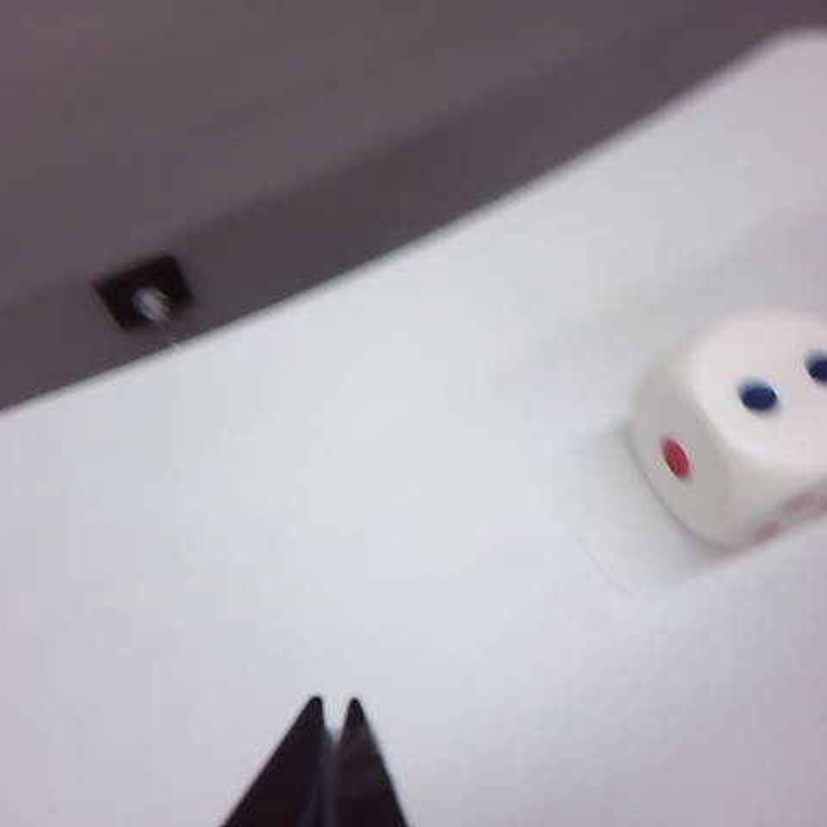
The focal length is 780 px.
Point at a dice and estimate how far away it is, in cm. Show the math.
Location: (765, 431)
Opposite edges: (711, 328), (812, 508)
Apparent size = √((812 − 711)² + (508 − 328)²) = 206 px
Physical size ≈ 8.4 cm
Distance from the camera = focal length × physical size ÷ apparent size = 780 × 8.4 ÷ 206 = 31.8 cm
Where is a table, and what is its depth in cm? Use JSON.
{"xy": [273, 553], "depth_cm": 37.5}
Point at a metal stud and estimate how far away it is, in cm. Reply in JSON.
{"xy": [149, 295], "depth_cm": 86.7}
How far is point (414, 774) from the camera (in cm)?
32.3
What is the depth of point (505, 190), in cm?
102.2
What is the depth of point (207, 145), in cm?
75.8
